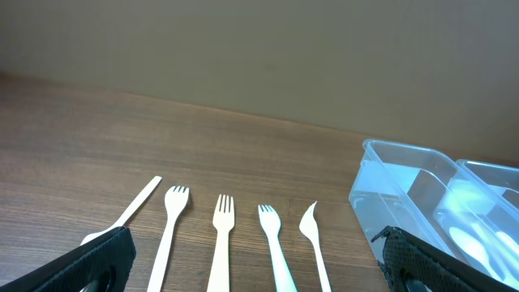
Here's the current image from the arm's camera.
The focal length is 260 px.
Looking down the gripper's axis, the fingertips are behind the narrow handle at 219,278 by 10.4 cm.
Relative to the end effector, the narrow handle at 219,278 falls on the left.
In the gripper's frame, the narrow handle at 219,278 sits relative to its pointing line, up or down, at 15.8 cm down.
